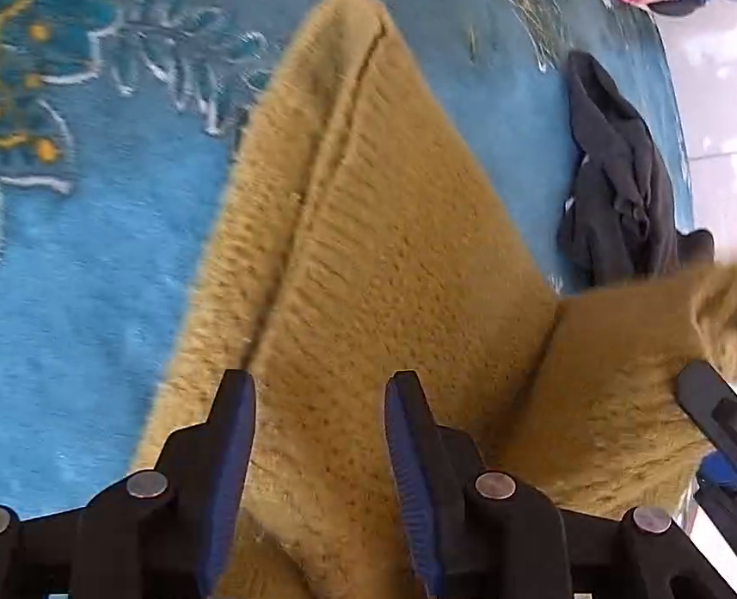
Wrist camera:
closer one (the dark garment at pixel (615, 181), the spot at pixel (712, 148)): The dark garment at pixel (615, 181).
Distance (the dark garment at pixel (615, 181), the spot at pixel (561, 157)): 6.1 cm.
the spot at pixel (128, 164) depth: 16.6 cm.
